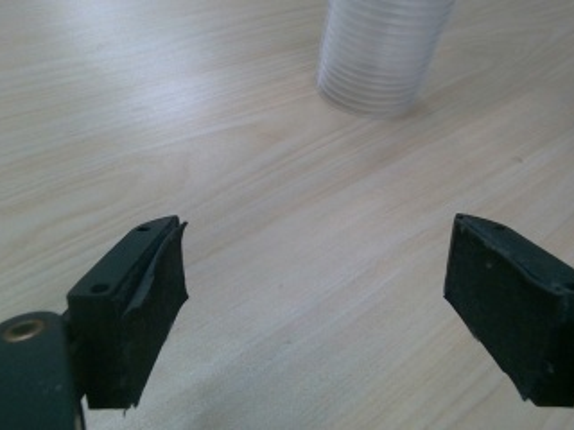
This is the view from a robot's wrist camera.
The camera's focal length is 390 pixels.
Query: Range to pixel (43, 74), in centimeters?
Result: 24.0 centimeters
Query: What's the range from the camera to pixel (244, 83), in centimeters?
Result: 25.8 centimeters
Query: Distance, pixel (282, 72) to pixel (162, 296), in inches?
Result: 8.8 inches
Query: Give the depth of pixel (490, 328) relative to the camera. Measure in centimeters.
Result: 8.4 centimeters
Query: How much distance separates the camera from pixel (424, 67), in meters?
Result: 0.240 meters
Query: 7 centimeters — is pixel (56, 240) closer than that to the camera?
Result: No
